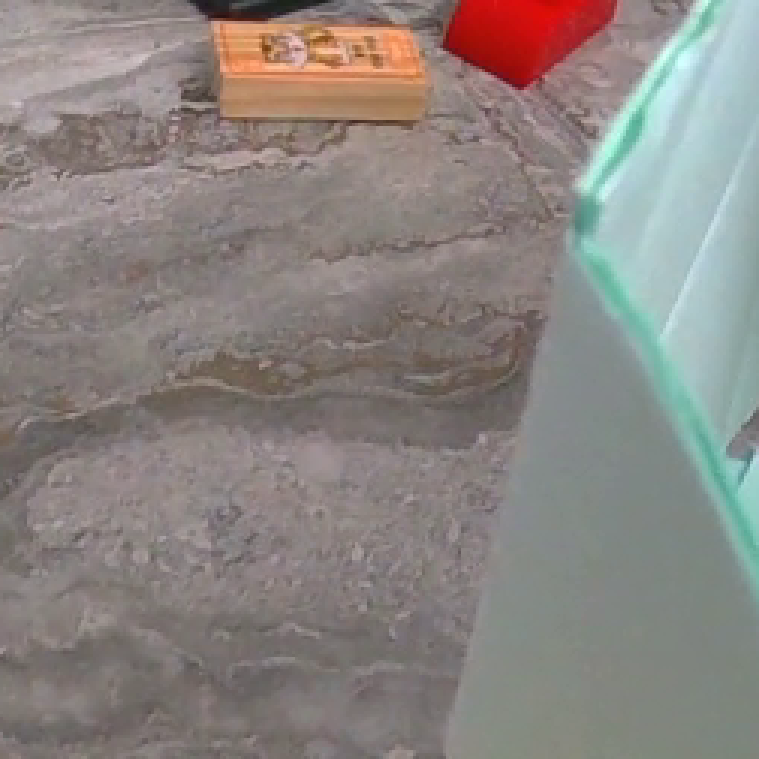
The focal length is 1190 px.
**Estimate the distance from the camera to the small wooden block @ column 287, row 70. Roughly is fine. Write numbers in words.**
Three hundred thirty-five millimetres

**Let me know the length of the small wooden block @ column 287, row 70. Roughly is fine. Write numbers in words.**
Fifty-nine millimetres

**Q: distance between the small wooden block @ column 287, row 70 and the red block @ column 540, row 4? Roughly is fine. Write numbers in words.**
Ninety-one millimetres

